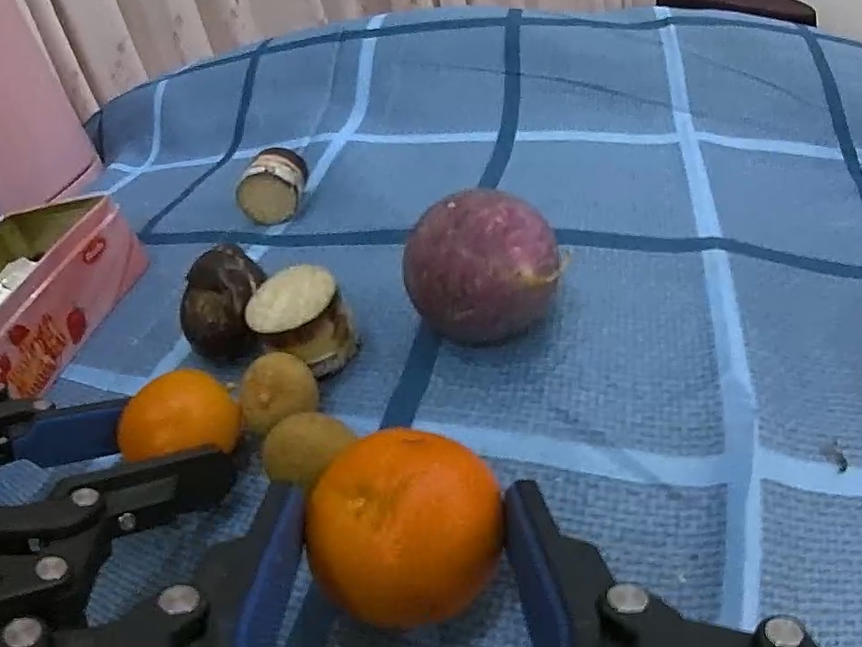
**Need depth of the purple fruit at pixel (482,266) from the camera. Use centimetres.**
15.6

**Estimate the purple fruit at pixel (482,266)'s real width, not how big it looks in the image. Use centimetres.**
4.9

